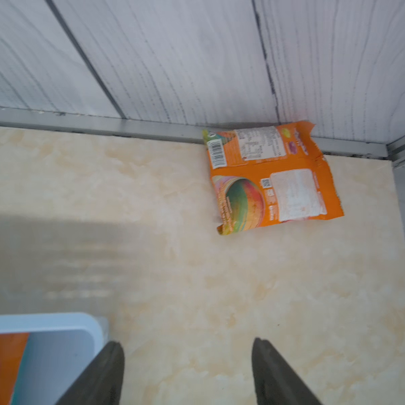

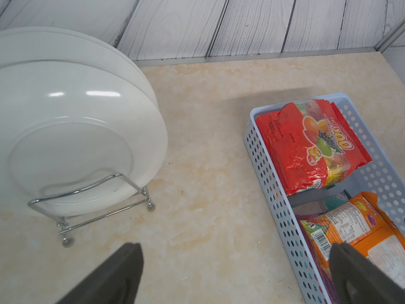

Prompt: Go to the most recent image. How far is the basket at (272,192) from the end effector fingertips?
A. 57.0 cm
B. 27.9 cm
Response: B

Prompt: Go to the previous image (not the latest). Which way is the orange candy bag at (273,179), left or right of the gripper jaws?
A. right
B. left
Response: A

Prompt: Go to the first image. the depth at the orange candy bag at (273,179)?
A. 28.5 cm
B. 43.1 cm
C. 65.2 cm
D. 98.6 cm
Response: A

